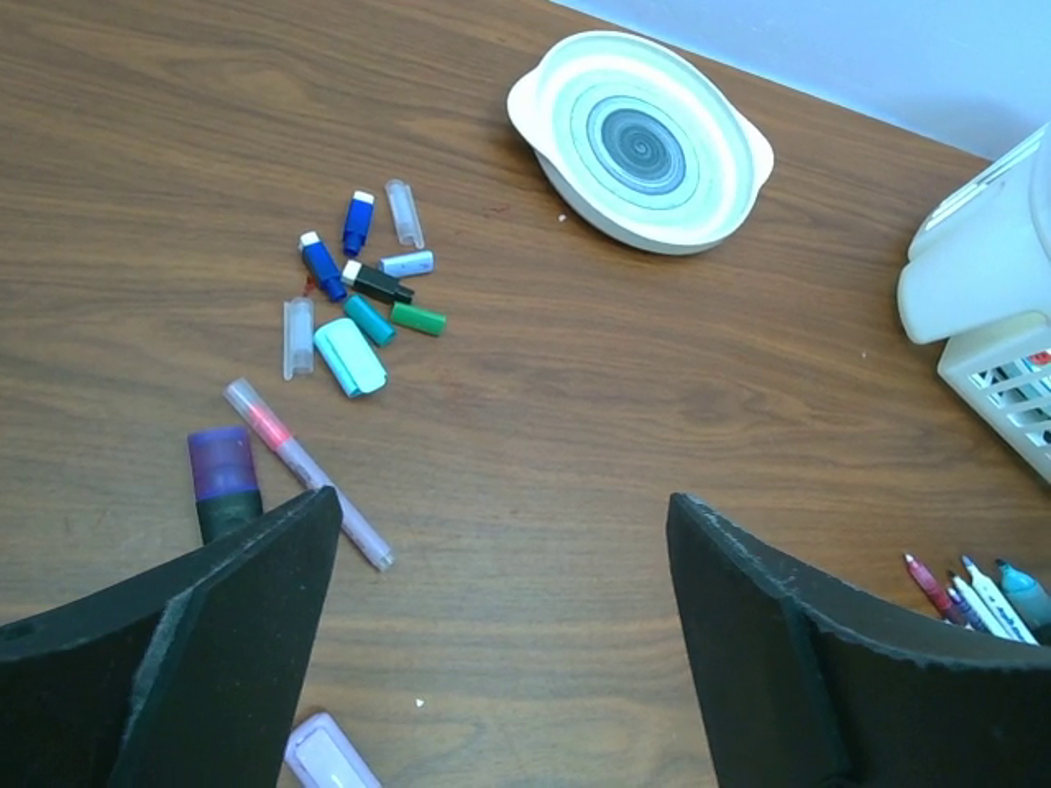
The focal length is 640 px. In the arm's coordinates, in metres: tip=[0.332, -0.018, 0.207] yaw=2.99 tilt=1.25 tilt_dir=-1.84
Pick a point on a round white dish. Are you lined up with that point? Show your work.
Round white dish: pixel (641, 140)
Where the gripper would land if lowered straight down: (383, 586)
Gap right in the picture ≈ 0.160 m
Gap up in the picture ≈ 0.326 m
Picture right, in the arm's axes = (cos(yaw), sin(yaw)) = (cos(2.99), sin(2.99)) = (-0.989, 0.151)
Picture up, in the arm's axes = (-sin(yaw), cos(yaw)) = (-0.151, -0.989)
Move = gap right × picture right + gap up × picture up = 0.160 × (-0.989, 0.151) + 0.326 × (-0.151, -0.989) = (-0.207, -0.298) m
New position = tip + move = (0.332, -0.018) + (-0.207, -0.298) = (0.125, -0.316) m
Distance to move = √((-0.207)² + (-0.298)²) = 0.363 m
Lined up (within 0.02 m)? 0.363 ≥ 0.02, so no
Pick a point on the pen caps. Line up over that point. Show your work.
Pen caps: pixel (378, 286)
Where the gripper would land if lowered straight down: (383, 586)
Gap right in the picture ≈ -0.019 m
Gap up in the picture ≈ 0.161 m
Picture right, in the arm's axes = (cos(yaw), sin(yaw)) = (cos(2.99), sin(2.99)) = (-0.989, 0.151)
Picture up, in the arm's axes = (-sin(yaw), cos(yaw)) = (-0.151, -0.989)
Move = gap right × picture right + gap up × picture up = -0.019 × (-0.989, 0.151) + 0.161 × (-0.151, -0.989) = (-0.006, -0.162) m
New position = tip + move = (0.332, -0.018) + (-0.006, -0.162) = (0.326, -0.180) m
Distance to move = √((-0.006)² + (-0.162)²) = 0.162 m
Lined up to begin with (within 0.02 m)? 0.162 ≥ 0.02, so no
